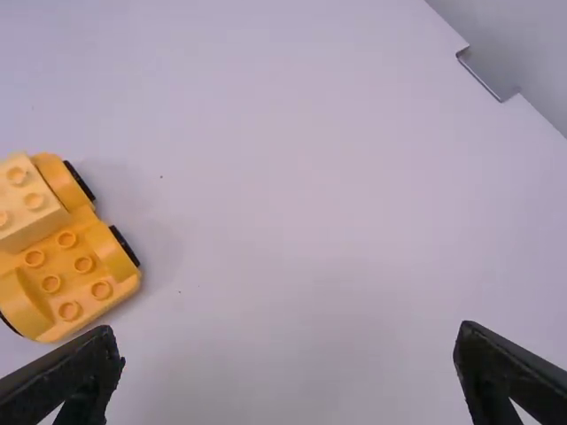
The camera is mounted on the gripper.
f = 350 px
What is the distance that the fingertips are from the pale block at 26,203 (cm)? 14.2 centimetres
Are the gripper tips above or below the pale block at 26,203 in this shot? below
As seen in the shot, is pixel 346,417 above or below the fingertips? below
